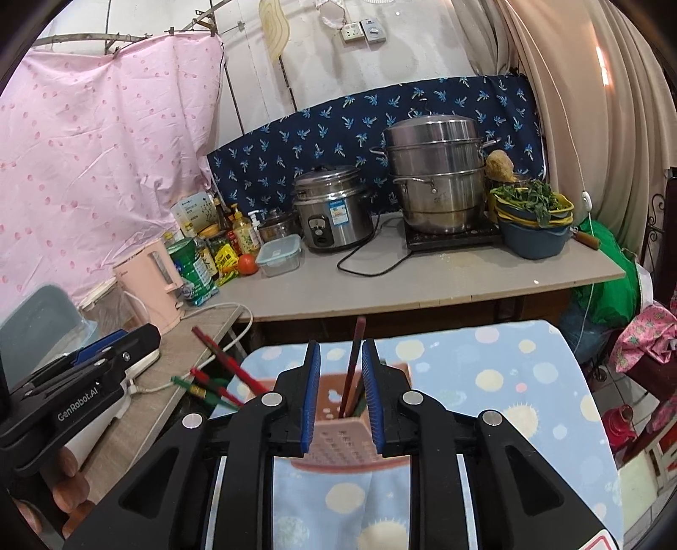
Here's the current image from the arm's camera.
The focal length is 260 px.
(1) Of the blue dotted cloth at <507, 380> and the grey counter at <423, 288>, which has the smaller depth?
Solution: the blue dotted cloth
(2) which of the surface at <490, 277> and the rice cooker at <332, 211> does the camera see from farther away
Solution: the rice cooker at <332, 211>
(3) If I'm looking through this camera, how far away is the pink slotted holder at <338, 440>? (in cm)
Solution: roughly 24.3 centimeters
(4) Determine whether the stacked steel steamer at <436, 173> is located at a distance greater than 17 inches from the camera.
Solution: yes
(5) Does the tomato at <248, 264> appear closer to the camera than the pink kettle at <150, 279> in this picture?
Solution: no
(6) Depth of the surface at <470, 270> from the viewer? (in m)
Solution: roughly 0.586 meters
